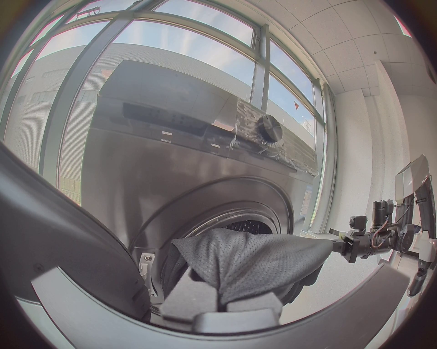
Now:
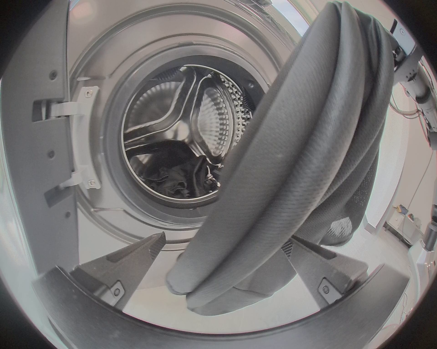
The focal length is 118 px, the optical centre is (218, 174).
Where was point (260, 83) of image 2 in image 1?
[265, 220]
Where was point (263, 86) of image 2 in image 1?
[267, 220]
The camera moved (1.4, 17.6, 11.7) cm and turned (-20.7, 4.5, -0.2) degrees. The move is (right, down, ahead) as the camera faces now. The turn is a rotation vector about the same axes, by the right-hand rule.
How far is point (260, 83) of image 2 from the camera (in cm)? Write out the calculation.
In image 1: (265, 220)
Lens distortion: too large to triangulate
Depth by eye ≈ 17.4 cm
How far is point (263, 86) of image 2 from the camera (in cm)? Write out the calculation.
In image 1: (267, 220)
Lens distortion: too large to triangulate
Depth by eye ≈ 17.9 cm
